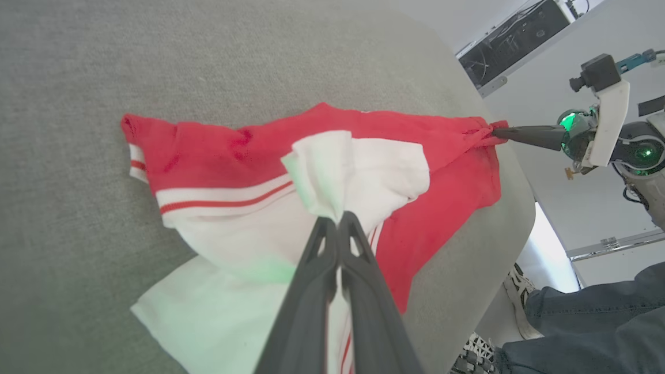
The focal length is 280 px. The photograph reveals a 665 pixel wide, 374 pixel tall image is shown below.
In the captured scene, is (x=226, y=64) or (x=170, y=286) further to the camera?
(x=226, y=64)

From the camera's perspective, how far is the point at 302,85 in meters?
0.278

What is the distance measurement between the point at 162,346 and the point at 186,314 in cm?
1.8

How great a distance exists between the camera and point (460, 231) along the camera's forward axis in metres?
0.364

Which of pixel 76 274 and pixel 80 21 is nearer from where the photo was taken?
pixel 76 274

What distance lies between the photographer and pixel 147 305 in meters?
0.140

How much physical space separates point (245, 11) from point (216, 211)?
8.69 inches

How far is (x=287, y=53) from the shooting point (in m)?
0.289

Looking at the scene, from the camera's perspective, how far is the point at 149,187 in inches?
6.20

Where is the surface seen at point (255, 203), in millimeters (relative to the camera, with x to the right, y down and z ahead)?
(-50, 11, 187)

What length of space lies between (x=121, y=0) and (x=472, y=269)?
0.444 meters

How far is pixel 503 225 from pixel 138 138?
51.3 cm

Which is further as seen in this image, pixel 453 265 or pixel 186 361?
pixel 453 265

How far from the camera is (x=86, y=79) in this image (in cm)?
16.6

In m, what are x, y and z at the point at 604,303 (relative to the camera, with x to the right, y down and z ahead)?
(0.776, 0.332, 0.731)

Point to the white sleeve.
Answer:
(342, 174)

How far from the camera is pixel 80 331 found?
12.2 cm

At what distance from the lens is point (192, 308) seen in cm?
14.6
